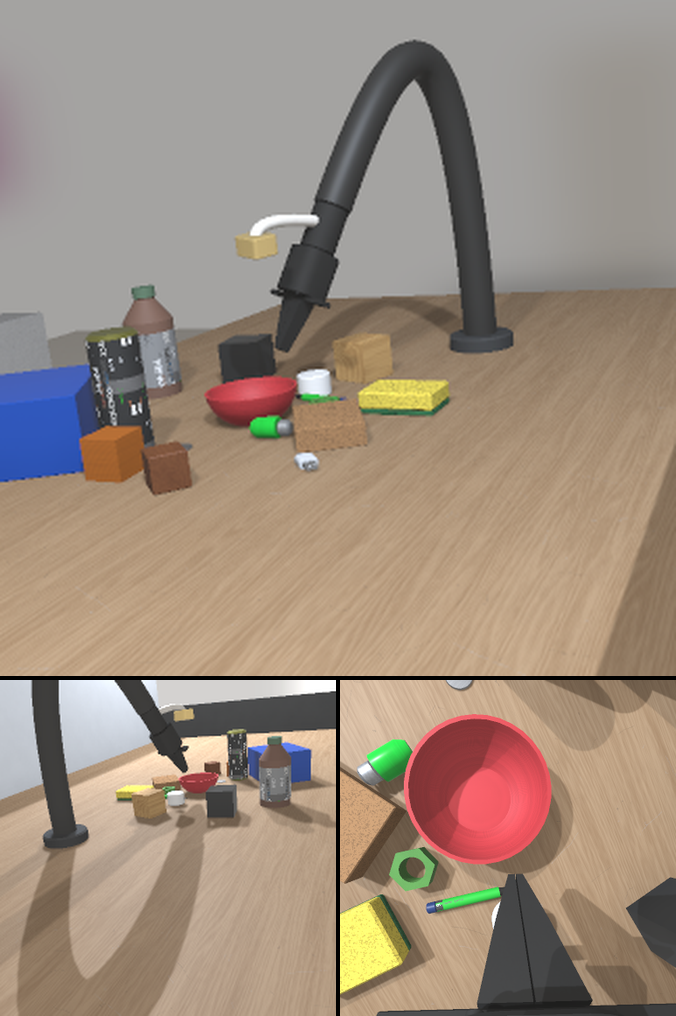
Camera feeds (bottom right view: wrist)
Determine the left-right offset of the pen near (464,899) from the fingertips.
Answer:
left 39 mm
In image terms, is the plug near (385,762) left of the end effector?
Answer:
yes
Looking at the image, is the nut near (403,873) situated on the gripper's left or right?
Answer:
left
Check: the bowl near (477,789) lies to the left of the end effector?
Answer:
yes
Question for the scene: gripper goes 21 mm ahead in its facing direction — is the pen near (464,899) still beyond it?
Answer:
yes
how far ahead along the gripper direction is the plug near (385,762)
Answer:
73 mm
